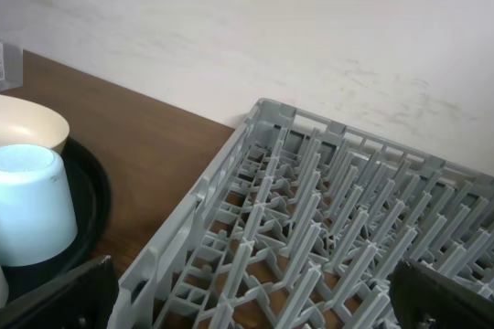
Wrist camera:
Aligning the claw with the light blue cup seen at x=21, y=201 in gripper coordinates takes 0.181 meters left and 0.050 meters down.
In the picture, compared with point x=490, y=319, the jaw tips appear higher.
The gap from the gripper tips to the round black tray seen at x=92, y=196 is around 0.312 meters.
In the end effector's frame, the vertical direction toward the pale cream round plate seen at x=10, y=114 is down.
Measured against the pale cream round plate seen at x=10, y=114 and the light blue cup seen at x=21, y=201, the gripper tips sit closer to the light blue cup.
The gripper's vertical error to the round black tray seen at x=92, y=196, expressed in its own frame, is 0.107 meters down.
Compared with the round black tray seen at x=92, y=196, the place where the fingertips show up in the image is lower.
